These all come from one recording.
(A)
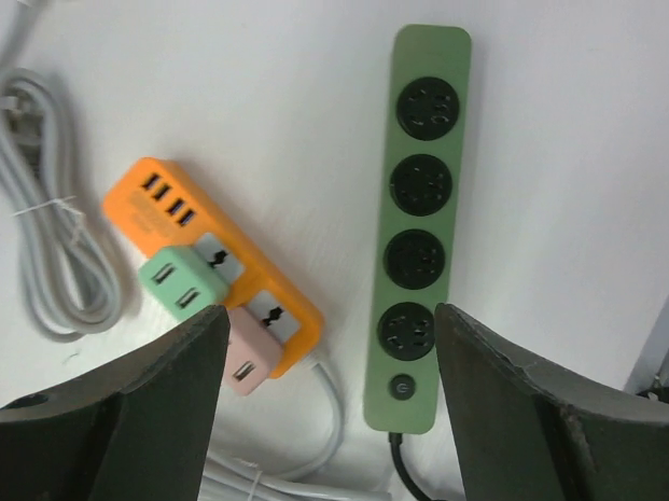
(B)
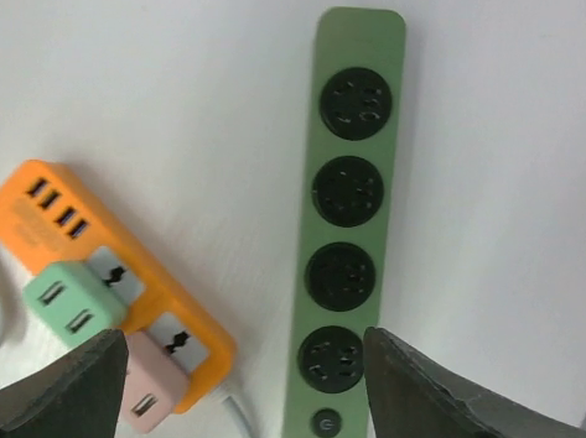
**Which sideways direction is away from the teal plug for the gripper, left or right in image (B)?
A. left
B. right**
B.

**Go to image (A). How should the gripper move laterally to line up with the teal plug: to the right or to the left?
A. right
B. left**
B.

